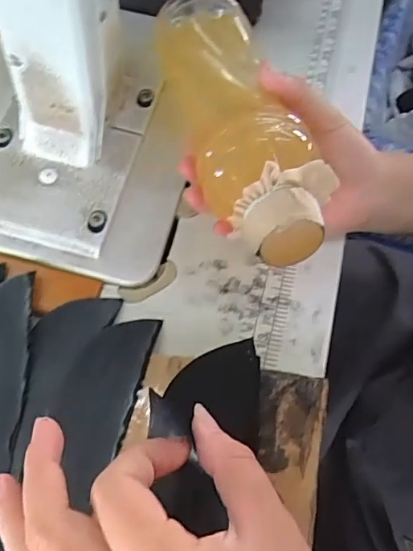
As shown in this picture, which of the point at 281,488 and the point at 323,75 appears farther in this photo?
the point at 323,75

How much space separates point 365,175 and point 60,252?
203 millimetres

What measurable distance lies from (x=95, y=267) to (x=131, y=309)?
3.7cm

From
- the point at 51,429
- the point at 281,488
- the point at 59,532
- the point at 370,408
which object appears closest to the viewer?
the point at 59,532

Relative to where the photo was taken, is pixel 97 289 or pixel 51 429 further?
pixel 97 289

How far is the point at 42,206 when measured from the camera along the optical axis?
0.34 metres

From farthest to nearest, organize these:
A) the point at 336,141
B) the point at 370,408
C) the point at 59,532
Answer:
the point at 370,408
the point at 336,141
the point at 59,532

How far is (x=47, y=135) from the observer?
1.127 feet

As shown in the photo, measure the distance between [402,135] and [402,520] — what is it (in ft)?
1.40

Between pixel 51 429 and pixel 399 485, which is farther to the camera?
pixel 399 485

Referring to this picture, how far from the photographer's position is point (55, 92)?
1.014 ft

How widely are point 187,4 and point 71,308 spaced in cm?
22.5

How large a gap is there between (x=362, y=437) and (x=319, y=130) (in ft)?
0.80

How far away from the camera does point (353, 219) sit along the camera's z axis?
0.33 meters

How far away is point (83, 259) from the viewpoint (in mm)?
336

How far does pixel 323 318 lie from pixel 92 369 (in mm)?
146

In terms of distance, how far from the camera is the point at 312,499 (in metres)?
0.28

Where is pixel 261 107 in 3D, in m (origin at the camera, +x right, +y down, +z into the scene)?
(0.030, -0.093, 0.282)

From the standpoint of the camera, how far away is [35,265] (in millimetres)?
335

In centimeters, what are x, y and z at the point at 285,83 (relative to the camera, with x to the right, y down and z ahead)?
(4.5, -11.0, 29.2)

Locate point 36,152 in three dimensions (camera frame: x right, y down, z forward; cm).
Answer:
(-11.8, -8.5, 35.2)

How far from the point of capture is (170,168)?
0.37 metres

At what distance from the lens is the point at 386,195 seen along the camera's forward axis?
1.083ft
